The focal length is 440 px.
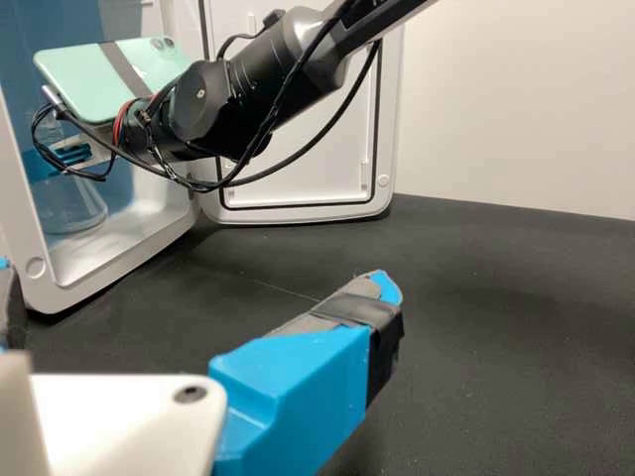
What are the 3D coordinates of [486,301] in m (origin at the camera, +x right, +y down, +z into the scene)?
(0.169, 0.062, 0.440)

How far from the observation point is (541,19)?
59.3 cm

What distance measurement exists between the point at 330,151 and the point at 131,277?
29.3 cm

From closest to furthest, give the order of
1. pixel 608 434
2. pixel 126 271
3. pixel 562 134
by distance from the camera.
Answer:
pixel 608 434, pixel 126 271, pixel 562 134

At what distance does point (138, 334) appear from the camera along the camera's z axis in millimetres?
398

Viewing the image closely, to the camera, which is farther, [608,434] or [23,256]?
[23,256]

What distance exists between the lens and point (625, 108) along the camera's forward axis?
597 millimetres

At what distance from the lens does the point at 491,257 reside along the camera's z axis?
52.9 cm

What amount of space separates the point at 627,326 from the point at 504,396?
0.539 ft

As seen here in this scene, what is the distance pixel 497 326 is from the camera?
40.3 cm

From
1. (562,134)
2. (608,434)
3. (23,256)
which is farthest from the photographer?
(562,134)

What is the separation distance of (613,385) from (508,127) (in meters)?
0.424

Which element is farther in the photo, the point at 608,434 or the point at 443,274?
the point at 443,274

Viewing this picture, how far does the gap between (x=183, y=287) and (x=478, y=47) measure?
51.3cm

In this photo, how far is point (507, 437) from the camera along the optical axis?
11.56 inches

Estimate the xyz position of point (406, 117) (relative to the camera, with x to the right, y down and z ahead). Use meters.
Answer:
(0.143, -0.191, 0.696)

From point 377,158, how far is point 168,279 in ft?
1.021

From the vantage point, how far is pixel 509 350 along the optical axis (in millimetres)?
374

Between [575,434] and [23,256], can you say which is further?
[23,256]

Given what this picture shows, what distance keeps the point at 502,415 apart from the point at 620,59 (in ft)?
1.693

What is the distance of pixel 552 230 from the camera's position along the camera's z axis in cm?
59.6

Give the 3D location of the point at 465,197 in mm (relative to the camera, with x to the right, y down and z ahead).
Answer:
(240, -67, 709)

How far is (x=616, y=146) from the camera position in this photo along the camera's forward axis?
2.026ft
